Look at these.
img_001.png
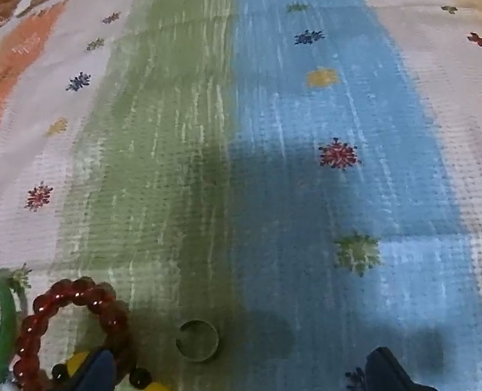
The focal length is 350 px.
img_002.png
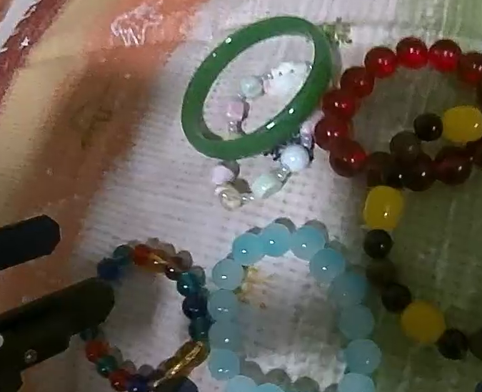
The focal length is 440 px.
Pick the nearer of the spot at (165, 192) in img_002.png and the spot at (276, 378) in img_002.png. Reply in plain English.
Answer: Going with the spot at (276, 378) in img_002.png.
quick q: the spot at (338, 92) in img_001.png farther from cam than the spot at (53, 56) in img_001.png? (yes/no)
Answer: No
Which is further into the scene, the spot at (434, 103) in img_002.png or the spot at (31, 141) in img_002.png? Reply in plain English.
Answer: The spot at (31, 141) in img_002.png, I'd say.
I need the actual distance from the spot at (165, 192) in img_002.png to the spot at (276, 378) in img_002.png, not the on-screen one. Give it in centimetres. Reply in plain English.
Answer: Close to 9.4 cm.
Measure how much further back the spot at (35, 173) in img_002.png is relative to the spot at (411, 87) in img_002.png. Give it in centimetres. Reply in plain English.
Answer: My estimate is 9.0 cm.
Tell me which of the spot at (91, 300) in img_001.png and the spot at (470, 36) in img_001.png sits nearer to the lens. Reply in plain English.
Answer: The spot at (91, 300) in img_001.png is nearer.
